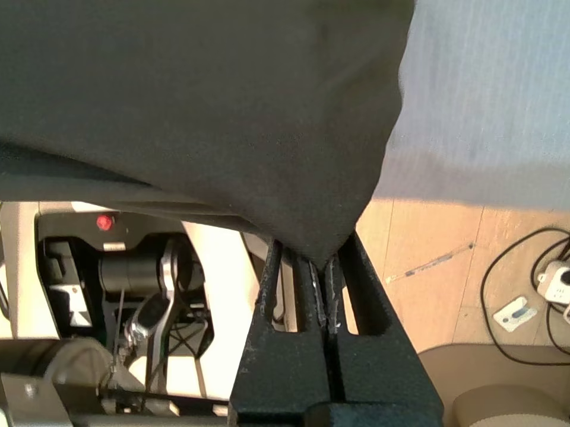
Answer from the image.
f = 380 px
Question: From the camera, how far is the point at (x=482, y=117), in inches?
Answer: Maybe 9.7 inches.

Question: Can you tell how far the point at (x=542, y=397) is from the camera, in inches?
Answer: I'd estimate 39.7 inches.

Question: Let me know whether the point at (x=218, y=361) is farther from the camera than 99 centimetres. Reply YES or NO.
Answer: NO

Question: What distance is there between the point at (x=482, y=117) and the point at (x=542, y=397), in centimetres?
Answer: About 109.2 centimetres, straight-line.

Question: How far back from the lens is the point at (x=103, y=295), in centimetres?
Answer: The depth is 75.3 centimetres.

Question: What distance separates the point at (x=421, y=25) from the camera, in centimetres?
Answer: The depth is 23.3 centimetres.

